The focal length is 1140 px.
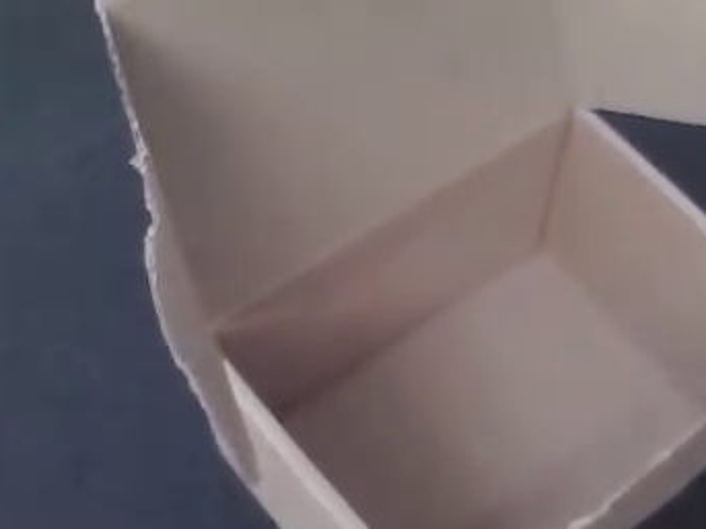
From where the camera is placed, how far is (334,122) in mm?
358

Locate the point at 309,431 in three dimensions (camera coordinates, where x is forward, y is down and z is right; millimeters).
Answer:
(446, 66, -17)

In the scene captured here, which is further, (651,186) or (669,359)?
(669,359)

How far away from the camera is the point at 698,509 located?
1.409ft

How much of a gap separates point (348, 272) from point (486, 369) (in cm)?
8.8

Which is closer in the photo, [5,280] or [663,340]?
[663,340]

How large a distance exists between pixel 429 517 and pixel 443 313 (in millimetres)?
92

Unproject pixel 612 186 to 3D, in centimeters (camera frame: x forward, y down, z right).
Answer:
(42.6, -3.1, 9.9)

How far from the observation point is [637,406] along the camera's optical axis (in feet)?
1.49

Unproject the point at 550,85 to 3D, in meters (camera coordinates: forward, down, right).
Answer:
(0.409, -0.067, 0.072)

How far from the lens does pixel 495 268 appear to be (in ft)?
1.58

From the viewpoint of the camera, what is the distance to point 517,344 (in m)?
0.47

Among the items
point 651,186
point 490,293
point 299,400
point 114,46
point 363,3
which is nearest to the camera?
point 114,46

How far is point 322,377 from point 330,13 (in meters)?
0.17

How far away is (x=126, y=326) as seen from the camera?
47.9cm

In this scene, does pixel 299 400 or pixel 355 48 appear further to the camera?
pixel 299 400

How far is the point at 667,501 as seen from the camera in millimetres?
427

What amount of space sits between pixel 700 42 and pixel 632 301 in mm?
129

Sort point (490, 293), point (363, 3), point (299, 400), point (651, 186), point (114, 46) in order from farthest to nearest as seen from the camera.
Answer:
1. point (490, 293)
2. point (299, 400)
3. point (651, 186)
4. point (363, 3)
5. point (114, 46)

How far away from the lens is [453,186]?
411 millimetres

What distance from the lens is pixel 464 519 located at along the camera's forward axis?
42.5 centimetres

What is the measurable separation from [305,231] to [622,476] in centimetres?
16.4

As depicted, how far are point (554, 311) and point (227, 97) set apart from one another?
207mm
